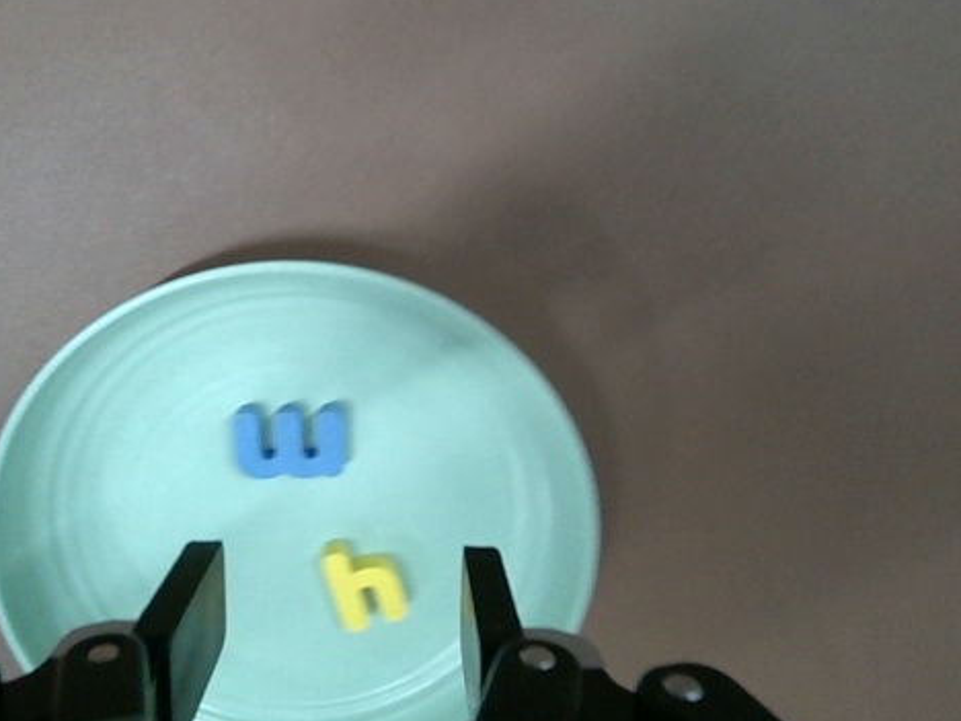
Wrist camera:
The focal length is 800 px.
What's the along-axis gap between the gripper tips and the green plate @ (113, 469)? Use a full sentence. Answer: The approach depth from the fingertips to the green plate is about 108 millimeters.
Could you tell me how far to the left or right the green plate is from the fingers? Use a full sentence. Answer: Seen from the wrist camera, the green plate is offset from the fingertips by 85 millimeters left.
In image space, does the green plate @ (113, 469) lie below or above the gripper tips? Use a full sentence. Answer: In the photo, the green plate @ (113, 469) is above the gripper tips.
